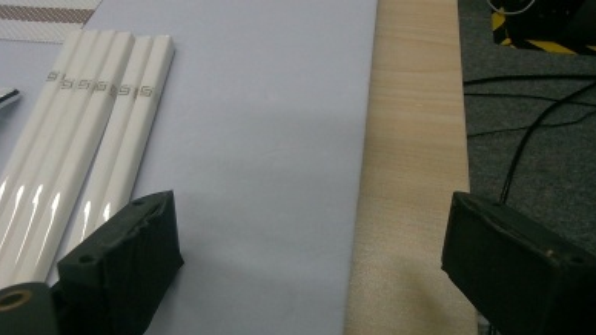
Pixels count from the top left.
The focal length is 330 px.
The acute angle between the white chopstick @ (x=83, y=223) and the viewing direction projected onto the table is 2 degrees.
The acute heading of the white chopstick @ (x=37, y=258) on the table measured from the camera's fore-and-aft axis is 5 degrees.
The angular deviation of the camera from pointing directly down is 32 degrees.
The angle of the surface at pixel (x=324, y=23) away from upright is 90 degrees.
